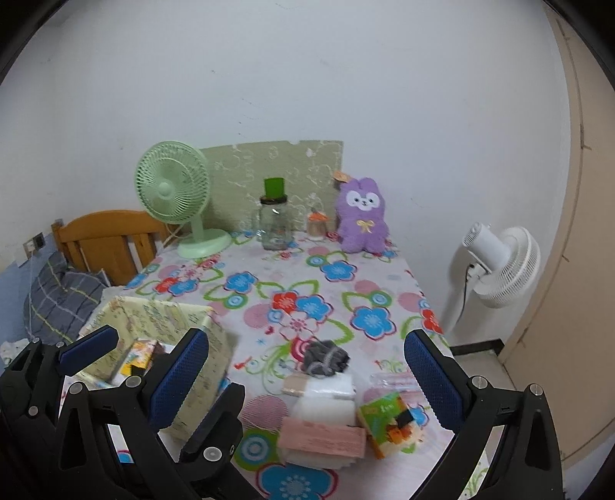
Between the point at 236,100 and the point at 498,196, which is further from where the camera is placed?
the point at 498,196

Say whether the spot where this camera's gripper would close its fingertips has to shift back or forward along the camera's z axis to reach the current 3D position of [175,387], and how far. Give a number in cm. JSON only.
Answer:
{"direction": "back", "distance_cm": 5.8}

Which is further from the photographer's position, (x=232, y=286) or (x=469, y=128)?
(x=469, y=128)

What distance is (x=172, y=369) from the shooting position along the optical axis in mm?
74

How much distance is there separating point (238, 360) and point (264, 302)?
0.461ft

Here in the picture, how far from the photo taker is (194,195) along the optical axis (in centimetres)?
49.6

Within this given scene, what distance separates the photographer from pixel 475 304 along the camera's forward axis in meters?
0.888

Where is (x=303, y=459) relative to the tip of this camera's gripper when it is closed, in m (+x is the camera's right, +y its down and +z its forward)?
(-0.003, 0.166, 0.055)

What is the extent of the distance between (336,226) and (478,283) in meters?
0.521

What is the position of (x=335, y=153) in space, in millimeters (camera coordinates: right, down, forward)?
(87, -320, 631)

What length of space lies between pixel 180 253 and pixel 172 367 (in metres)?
0.640

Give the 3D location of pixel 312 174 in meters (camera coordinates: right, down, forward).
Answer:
(0.021, -0.265, 0.667)

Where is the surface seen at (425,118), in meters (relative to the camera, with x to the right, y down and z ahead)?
(0.359, -0.435, 0.547)

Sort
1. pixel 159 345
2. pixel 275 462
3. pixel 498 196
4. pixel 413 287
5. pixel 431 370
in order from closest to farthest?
pixel 431 370
pixel 275 462
pixel 159 345
pixel 413 287
pixel 498 196

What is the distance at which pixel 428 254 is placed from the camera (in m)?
0.770

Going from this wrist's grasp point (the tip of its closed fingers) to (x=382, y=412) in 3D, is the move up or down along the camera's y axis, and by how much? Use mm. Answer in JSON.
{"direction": "down", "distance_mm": 132}

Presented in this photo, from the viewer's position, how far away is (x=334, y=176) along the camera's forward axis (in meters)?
0.660

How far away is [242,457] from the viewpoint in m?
0.194

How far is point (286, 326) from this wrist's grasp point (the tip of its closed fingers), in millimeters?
271

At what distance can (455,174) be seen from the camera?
0.621m

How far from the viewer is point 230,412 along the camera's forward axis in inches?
3.28

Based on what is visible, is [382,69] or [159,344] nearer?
[159,344]

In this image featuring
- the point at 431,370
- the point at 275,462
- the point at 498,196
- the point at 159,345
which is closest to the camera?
the point at 431,370

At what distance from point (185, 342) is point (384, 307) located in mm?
391

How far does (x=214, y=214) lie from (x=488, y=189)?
3.171 ft

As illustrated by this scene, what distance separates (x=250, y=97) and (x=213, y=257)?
47.8 centimetres

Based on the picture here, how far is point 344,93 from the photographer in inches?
21.13
